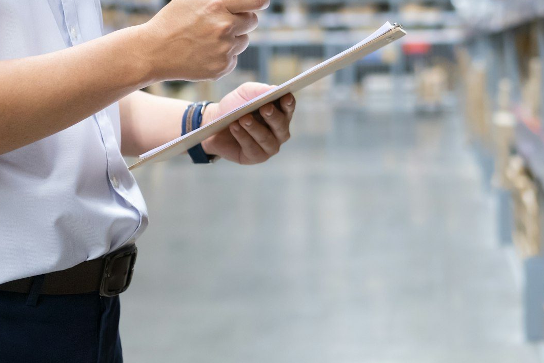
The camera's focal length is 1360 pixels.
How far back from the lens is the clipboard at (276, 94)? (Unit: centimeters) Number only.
140.3
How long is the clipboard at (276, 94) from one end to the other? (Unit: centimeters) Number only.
31.2
